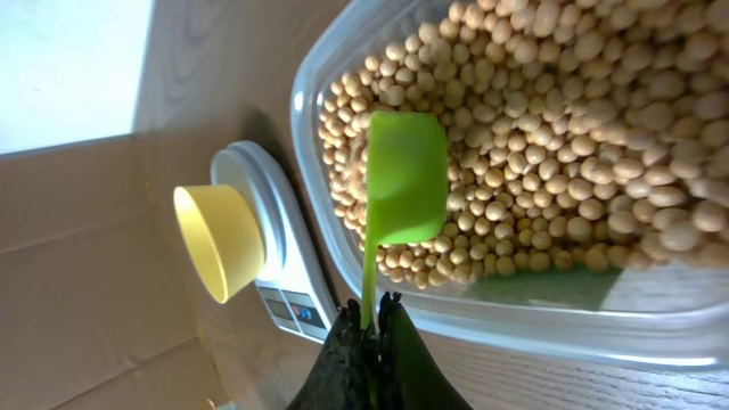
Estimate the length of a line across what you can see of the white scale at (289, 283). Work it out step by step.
True span ~ 21.2 cm
Opposite edges: (234, 144), (316, 340)
Span in pixels = sqrt((316 - 234)**2 + (340 - 144)**2) = 212 px
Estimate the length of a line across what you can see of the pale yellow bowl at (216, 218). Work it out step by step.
True span ~ 9.8 cm
Opposite edges: (204, 186), (241, 288)
Span in pixels = sqrt((241 - 204)**2 + (288 - 186)**2) = 109 px
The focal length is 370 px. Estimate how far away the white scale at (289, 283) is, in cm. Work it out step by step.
Distance = focal length * true span / span in pixels = 370 * 21.2 / 212 = 37.0 cm
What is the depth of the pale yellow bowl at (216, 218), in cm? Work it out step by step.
Distance = focal length * true span / span in pixels = 370 * 9.8 / 109 = 33.3 cm
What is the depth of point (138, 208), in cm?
99.1
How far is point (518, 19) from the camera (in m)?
0.104
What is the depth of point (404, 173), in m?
0.107
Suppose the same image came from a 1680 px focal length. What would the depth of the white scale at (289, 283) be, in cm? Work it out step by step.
Distance = focal length * true span / span in pixels = 1680 * 21.2 / 212 = 168.0 cm
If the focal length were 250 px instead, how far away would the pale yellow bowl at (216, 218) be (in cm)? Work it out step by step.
Distance = focal length * true span / span in pixels = 250 * 9.8 / 109 = 22.5 cm
